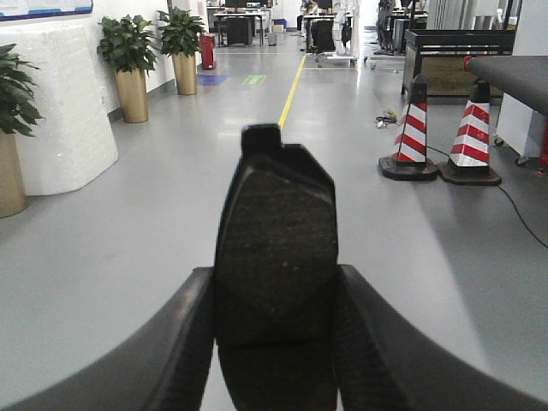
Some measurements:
ok so the surface at (x=59, y=126) and the surface at (x=235, y=210), which one is further away from the camera in this shot
surface at (x=59, y=126)
Find the distance between the surface at (x=349, y=237) and the camera. Report lengths in meters. A rough figure will do. Leave out the unit.
2.2
When you look at this photo, can you tell me which of the two, the surface at (x=113, y=387) or the surface at (x=386, y=122), is positioned farther away from the camera that took it?
surface at (x=386, y=122)
What's the depth of the surface at (x=371, y=207) in this frame? Report lengths in meters. A rough figure will do. Leave out the unit.
2.5
Report the depth value at the surface at (x=544, y=223). Report lengths in meters. A rough figure will do. Leave out the unit.
2.3
